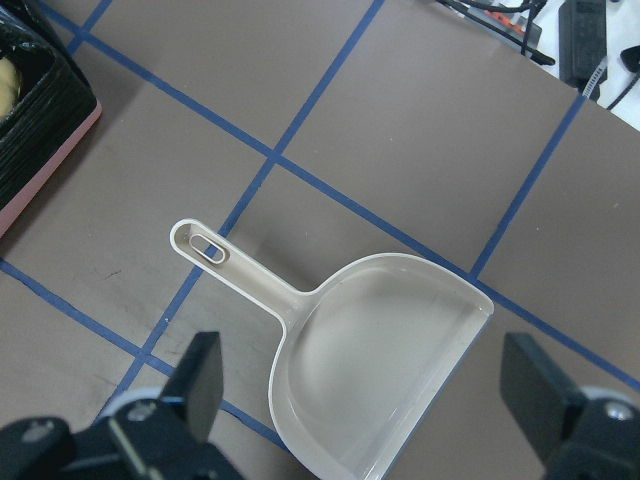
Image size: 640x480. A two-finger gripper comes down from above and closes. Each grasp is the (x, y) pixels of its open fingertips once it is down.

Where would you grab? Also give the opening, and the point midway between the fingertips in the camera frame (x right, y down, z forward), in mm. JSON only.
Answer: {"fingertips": [[193, 276], [229, 229]], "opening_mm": 58, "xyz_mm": [-112, 14, 461]}

